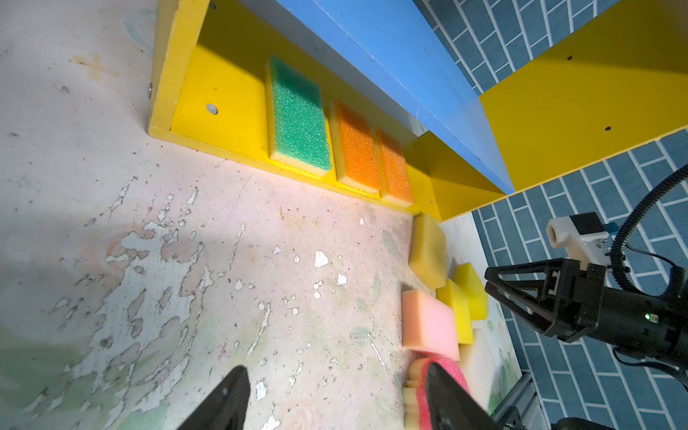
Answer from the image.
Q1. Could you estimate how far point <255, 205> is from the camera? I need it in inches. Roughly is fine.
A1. It's roughly 9 in from the lens.

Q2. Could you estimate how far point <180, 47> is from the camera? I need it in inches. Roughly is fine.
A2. It's roughly 5 in from the lens.

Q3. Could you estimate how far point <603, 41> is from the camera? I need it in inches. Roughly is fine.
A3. It's roughly 15 in from the lens.

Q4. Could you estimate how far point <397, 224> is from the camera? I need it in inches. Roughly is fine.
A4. It's roughly 16 in from the lens.

